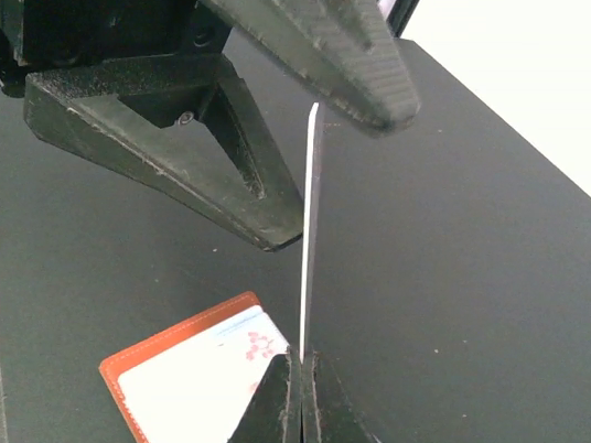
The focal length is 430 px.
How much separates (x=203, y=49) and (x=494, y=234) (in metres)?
0.397

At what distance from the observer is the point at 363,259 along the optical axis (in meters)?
0.357

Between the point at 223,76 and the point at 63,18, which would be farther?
the point at 223,76

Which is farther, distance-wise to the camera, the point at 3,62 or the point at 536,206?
the point at 536,206

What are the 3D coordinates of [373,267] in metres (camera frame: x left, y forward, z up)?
(-0.064, 0.355, -0.038)

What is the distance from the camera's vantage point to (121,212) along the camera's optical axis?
0.305 m

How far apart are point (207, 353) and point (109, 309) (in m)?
0.065

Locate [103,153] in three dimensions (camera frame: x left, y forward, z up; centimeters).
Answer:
(5.2, 11.5, 1.8)

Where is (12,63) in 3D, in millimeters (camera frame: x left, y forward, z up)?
(83, 125, 47)

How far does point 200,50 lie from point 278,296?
7.55 inches

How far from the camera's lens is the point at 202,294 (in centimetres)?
28.0

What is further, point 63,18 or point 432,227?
point 432,227

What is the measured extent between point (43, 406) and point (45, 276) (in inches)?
3.08

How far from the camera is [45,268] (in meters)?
0.255

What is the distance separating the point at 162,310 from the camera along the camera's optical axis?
263mm

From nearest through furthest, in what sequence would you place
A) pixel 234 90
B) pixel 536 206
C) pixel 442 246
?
pixel 234 90, pixel 442 246, pixel 536 206

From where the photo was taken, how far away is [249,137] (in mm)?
132

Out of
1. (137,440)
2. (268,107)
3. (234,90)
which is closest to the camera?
(234,90)

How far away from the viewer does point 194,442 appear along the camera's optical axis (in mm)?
208

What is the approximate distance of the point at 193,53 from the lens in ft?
0.470

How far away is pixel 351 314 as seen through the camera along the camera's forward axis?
312mm

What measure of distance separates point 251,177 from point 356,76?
5.7 centimetres

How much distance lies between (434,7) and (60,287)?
31.26 inches
